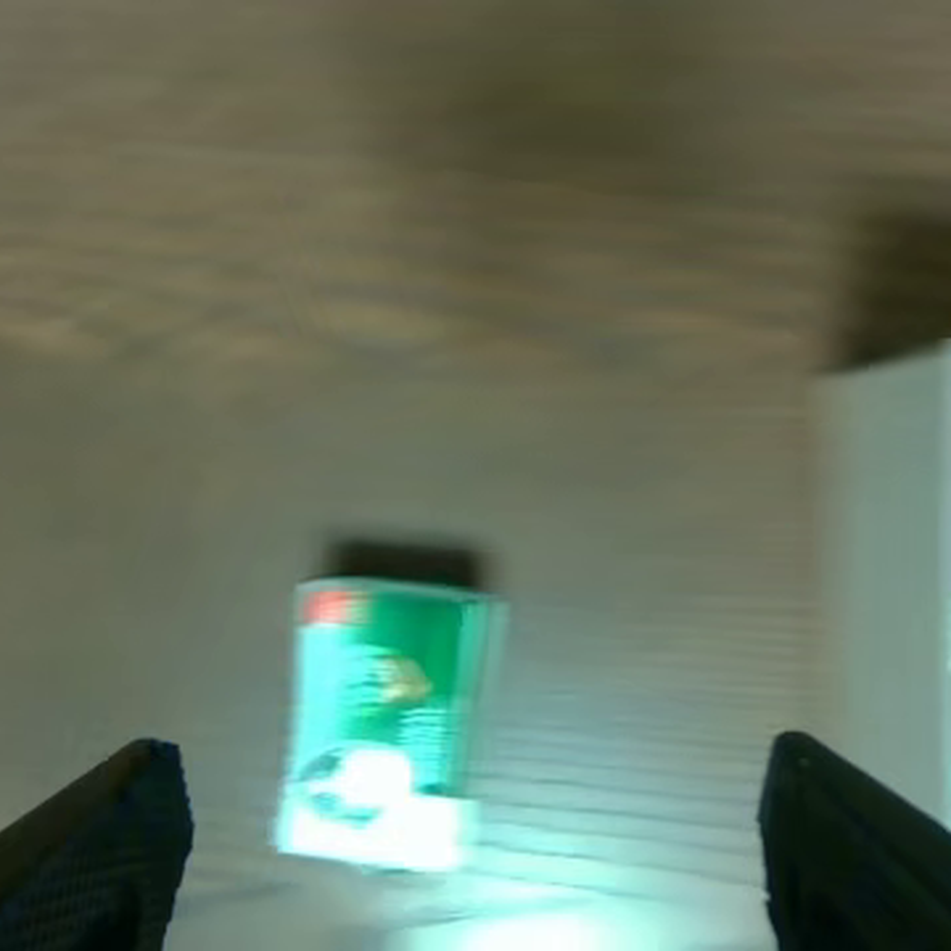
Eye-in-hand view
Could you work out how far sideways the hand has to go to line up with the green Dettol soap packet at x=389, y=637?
left: 1.8cm
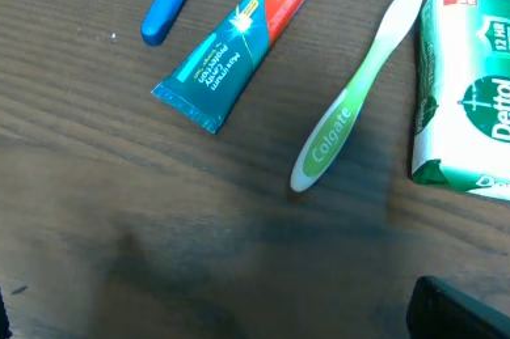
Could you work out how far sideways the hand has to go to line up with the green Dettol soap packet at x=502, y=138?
right: 11.0cm
